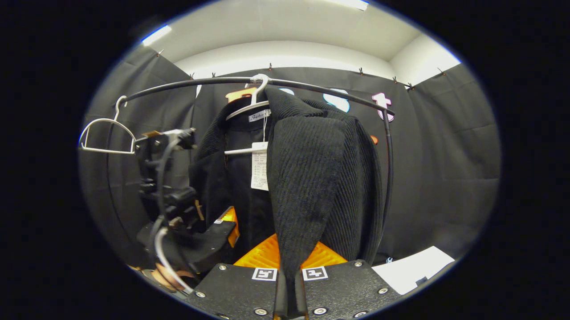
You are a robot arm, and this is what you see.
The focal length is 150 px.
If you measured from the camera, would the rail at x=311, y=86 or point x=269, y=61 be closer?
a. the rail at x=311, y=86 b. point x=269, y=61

a

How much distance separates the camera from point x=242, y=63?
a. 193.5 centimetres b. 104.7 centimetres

b

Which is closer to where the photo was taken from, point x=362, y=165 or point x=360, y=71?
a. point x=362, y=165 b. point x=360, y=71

a

